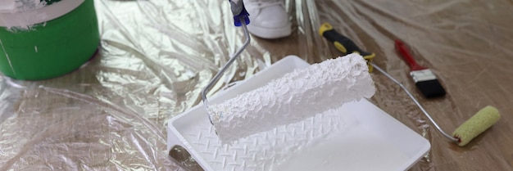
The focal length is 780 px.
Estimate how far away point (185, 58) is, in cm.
146.3
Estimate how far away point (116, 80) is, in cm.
141.1
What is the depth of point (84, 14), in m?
1.38
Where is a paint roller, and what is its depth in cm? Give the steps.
Pixel: (460, 132)
Endpoints: (319, 29), (481, 132)
Size in the image = √((481 − 319)² + (132 − 29)²) = 192 px
Actual size ≈ 32.1 cm
Distance from the camera = focal length × actual size ÷ size in the image = 780 × 32.1 ÷ 192 = 130.4 cm
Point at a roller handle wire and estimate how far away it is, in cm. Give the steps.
Pixel: (225, 66)
Endpoints: (208, 119), (247, 22)
Size in the image = √((247 − 208)² + (119 − 22)²) = 105 px
Actual size ≈ 16.1 cm
Distance from the camera = focal length × actual size ÷ size in the image = 780 × 16.1 ÷ 105 = 119.6 cm
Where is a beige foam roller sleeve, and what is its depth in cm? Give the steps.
Pixel: (476, 124)
Endpoints: (458, 138), (497, 110)
Size in the image = √((497 − 458)² + (138 − 110)²) = 48 px
Actual size ≈ 8.1 cm
Distance from the camera = focal length × actual size ÷ size in the image = 780 × 8.1 ÷ 48 = 131.6 cm
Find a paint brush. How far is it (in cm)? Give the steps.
Pixel: (420, 74)
Endpoints: (395, 40), (438, 96)
Size in the image = √((438 − 395)² + (96 − 40)²) = 71 px
Actual size ≈ 12.8 cm
Distance from the camera = focal length × actual size ÷ size in the image = 780 × 12.8 ÷ 71 = 140.6 cm
